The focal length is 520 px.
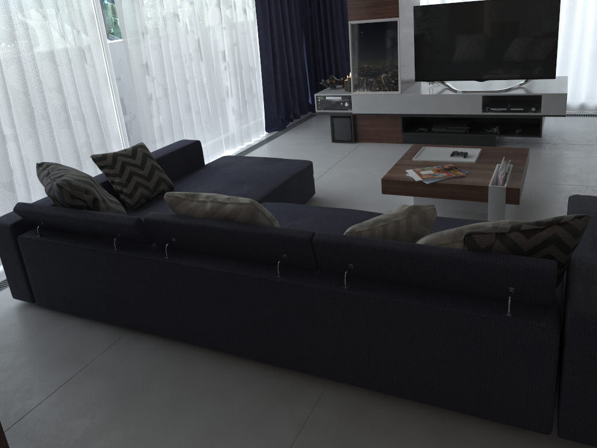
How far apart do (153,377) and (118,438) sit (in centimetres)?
32

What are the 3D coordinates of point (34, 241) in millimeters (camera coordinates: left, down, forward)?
(1319, 86, 2615)

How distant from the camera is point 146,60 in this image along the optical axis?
4.09m

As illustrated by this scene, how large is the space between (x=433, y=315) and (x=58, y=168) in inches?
79.8

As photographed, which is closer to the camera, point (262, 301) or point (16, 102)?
point (262, 301)

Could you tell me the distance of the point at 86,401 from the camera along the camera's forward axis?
7.08 feet

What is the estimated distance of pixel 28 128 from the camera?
11.0 ft

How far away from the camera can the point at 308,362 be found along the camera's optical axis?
2099 mm

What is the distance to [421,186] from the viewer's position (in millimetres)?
3126

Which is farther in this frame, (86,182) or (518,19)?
(518,19)

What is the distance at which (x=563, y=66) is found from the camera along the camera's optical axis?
547 cm

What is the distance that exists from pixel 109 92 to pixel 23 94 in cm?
74

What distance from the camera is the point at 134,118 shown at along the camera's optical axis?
4.43 meters

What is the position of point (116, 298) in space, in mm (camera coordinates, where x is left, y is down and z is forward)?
(857, 347, 2492)

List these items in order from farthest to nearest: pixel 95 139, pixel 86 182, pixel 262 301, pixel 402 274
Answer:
pixel 95 139, pixel 86 182, pixel 262 301, pixel 402 274

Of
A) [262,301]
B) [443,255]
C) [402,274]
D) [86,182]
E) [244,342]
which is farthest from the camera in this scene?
[86,182]

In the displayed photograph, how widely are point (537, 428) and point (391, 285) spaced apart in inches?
25.2

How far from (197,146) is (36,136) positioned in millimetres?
1103

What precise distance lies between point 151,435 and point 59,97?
8.29 feet

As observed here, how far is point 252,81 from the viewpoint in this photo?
557 centimetres

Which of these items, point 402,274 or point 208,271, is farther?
point 208,271

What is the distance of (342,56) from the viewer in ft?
21.3

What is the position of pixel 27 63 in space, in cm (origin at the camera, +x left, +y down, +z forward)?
(177, -105, 332)
